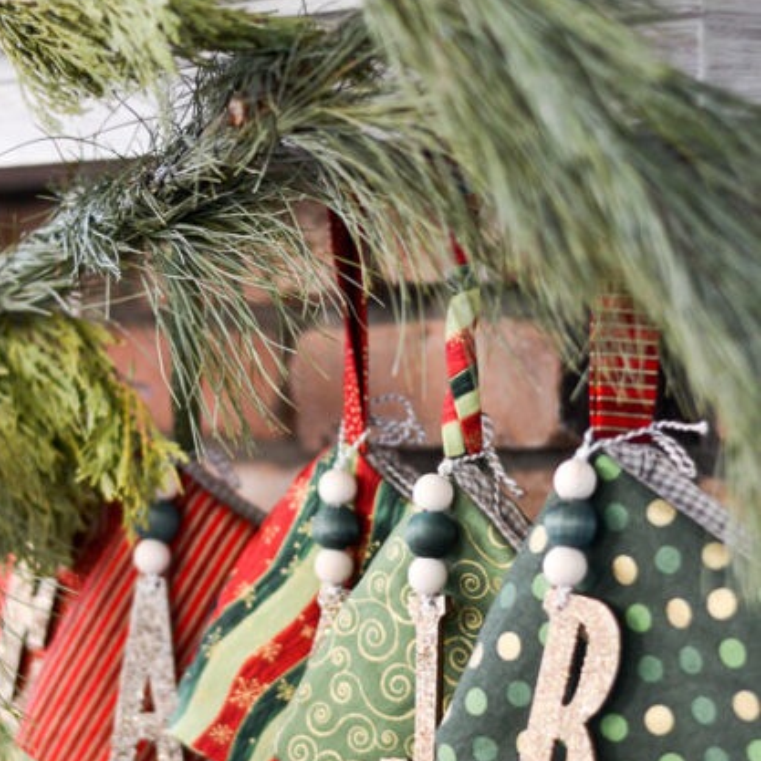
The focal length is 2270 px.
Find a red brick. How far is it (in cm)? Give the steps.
Location: (426, 380)
Edges: (291, 373), (557, 387)
Span in pixels = sqrt((557 - 291)^2 + (387 - 373)^2) = 266 px
True span ≈ 14.4 cm
Distance from the camera = focal length * true span / span in pixels = 2270 * 14.4 / 266 = 122.9 cm
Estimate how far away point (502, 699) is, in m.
0.981
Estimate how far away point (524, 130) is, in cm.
80.6
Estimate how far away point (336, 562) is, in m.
1.076
